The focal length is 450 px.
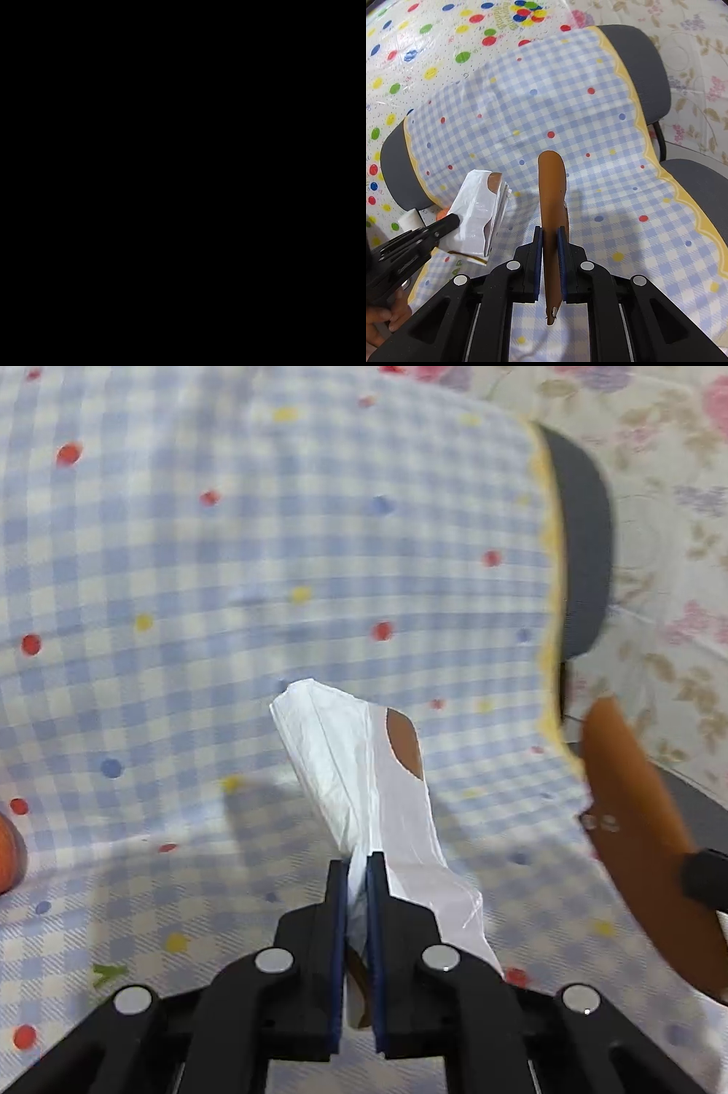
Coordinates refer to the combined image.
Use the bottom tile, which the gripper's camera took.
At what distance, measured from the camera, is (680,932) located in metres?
0.141

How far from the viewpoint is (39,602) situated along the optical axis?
202 mm

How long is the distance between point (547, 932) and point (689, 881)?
0.122 metres

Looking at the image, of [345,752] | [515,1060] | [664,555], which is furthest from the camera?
[664,555]

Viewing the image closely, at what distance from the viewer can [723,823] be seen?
13.42 inches

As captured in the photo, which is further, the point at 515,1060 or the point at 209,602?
the point at 209,602

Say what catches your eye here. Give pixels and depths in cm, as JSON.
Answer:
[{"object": "crumpled white plastic bag", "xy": [348, 740], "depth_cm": 16.0}]

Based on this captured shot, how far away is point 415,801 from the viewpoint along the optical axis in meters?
0.160

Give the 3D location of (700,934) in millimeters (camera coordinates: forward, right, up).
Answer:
(131, 139, -80)

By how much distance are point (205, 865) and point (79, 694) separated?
137 millimetres

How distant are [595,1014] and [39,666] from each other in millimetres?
292

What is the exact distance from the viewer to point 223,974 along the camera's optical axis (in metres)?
0.071

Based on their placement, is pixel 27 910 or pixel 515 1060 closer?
pixel 515 1060

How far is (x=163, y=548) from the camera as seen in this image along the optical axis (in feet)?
0.770

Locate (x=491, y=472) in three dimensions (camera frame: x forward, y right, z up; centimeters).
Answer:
(35.5, 11.7, 24.0)

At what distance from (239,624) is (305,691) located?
5.65 inches

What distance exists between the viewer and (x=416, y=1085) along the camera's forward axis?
0.149 metres

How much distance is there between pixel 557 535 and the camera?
40.0 centimetres
